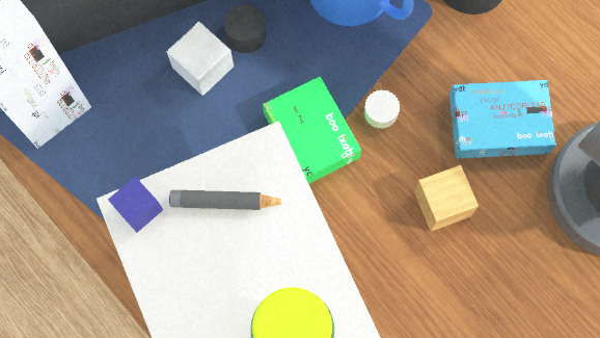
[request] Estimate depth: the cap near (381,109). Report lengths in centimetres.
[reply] 94.6 cm.
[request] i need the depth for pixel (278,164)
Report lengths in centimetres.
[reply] 84.4 cm.
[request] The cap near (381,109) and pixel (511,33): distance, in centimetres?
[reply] 16.8 cm.
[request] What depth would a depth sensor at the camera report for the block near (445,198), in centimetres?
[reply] 89.4 cm.
